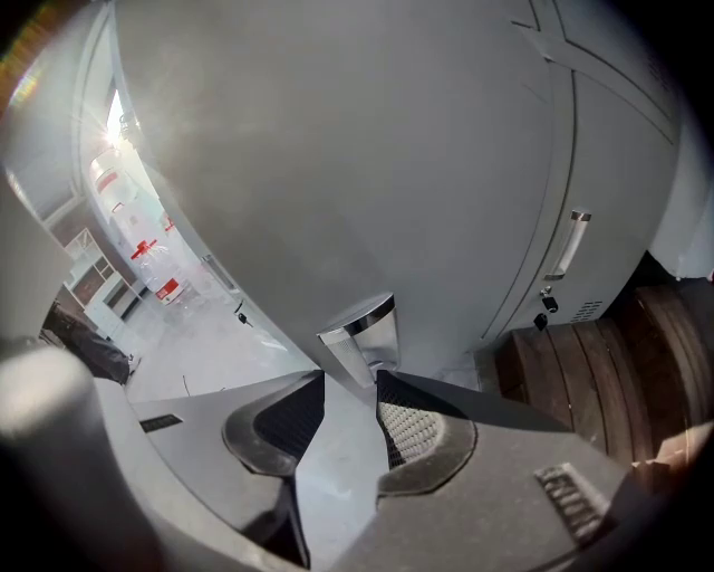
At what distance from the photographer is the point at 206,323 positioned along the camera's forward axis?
654 millimetres

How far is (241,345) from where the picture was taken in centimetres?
51.5

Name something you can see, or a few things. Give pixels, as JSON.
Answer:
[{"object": "chrome handle", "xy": [363, 333]}]

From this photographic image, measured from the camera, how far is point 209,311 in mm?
727

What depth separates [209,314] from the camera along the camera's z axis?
27.71 inches

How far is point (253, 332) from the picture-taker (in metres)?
0.547

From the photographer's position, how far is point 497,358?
31.6 centimetres
